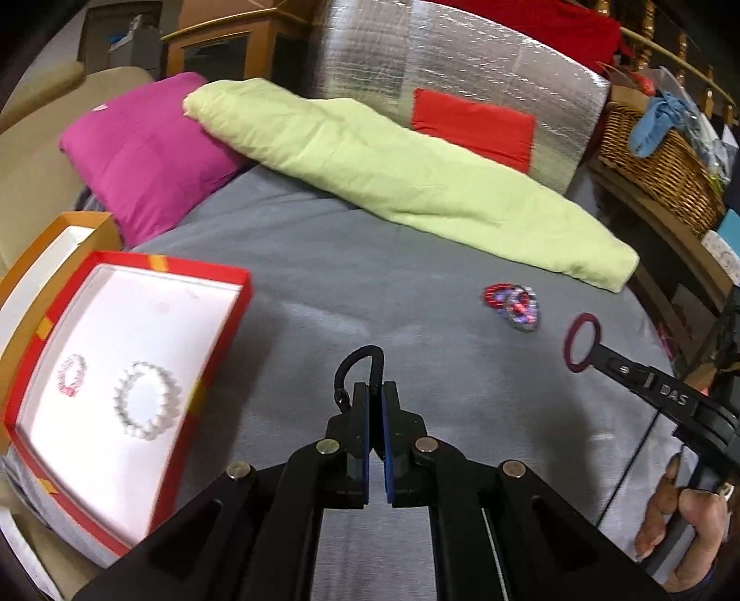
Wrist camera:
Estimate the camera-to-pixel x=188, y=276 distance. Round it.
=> 25 cm
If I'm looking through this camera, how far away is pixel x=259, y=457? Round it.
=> 17 cm
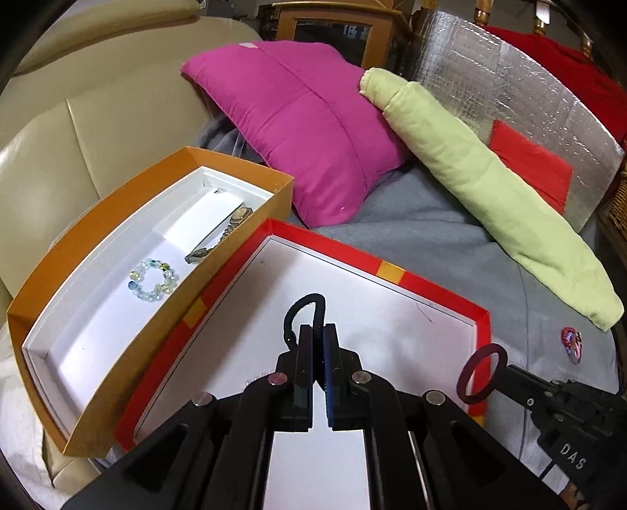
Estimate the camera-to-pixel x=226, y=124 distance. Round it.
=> 35 cm
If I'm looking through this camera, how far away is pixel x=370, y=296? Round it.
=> 23 cm
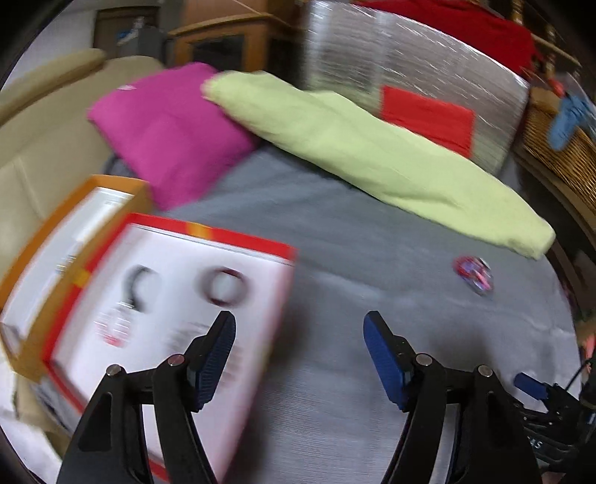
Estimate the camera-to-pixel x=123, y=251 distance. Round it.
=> 26 cm
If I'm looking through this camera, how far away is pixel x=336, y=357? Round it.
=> 20 cm
